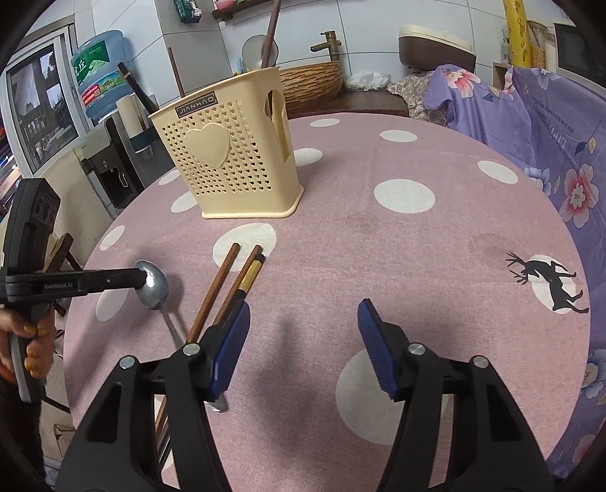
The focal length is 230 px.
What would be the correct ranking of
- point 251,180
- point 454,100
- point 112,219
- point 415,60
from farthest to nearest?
point 112,219
point 415,60
point 454,100
point 251,180

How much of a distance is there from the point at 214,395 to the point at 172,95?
1.031 meters

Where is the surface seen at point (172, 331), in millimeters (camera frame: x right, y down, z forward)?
(-116, 76, 171)

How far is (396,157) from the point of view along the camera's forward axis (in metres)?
0.305

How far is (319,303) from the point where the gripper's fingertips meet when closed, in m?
0.040

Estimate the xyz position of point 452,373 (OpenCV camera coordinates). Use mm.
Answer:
(53, 46, 61)

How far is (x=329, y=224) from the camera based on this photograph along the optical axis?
228 millimetres

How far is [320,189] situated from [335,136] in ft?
0.631

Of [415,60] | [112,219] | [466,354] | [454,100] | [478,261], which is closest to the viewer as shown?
[466,354]

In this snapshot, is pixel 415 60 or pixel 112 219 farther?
pixel 112 219

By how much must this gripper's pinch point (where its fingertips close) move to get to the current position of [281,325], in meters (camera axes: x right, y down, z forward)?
(-0.018, 0.022, 0.031)

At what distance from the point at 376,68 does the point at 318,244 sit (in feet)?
3.250

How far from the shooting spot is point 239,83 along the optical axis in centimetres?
14.8

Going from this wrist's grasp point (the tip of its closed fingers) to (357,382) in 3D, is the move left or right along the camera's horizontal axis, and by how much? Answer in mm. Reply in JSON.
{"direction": "right", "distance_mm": 31}

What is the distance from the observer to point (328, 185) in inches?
11.03

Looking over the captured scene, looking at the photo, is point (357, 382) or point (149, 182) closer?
point (357, 382)

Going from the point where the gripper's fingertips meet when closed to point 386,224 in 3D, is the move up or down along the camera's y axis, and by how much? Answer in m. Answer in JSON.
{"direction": "up", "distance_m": 0.056}

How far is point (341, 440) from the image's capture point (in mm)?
96

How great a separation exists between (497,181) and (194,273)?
395mm

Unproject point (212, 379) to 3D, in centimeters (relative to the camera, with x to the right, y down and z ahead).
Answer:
(-3.0, 4.5, 6.3)

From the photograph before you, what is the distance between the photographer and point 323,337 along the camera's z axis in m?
0.148

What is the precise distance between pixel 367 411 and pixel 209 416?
0.103 metres

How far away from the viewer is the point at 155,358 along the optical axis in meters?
0.153

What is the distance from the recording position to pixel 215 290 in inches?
7.49

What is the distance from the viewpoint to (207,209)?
0.909 ft

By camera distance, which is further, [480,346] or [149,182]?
[149,182]

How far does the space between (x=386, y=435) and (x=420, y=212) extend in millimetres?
201
